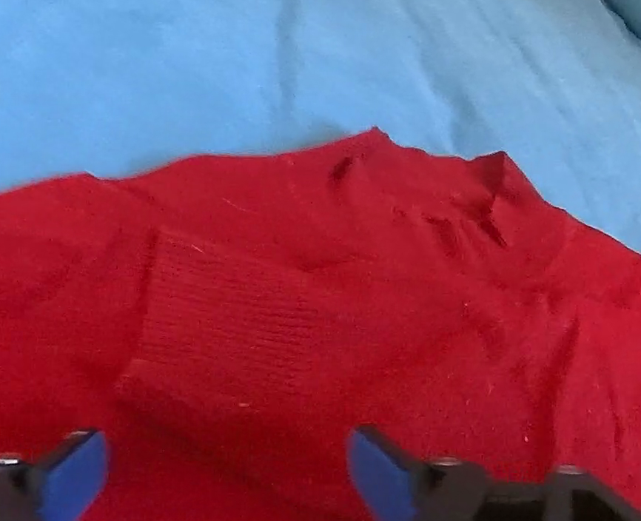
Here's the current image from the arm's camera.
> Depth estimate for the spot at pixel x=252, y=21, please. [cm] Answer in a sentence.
The spot at pixel x=252, y=21 has a depth from the camera of 32.6cm.
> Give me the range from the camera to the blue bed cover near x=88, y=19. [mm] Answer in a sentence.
The range from the camera to the blue bed cover near x=88, y=19 is 278mm.
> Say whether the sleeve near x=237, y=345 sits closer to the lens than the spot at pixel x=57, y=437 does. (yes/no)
no
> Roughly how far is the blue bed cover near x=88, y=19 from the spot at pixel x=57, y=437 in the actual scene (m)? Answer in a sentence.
The estimated distance from the spot at pixel x=57, y=437 to the blue bed cover near x=88, y=19 is 0.245m.
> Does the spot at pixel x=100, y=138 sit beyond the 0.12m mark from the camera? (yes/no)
yes
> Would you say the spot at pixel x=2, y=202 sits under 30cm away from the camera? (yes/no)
yes
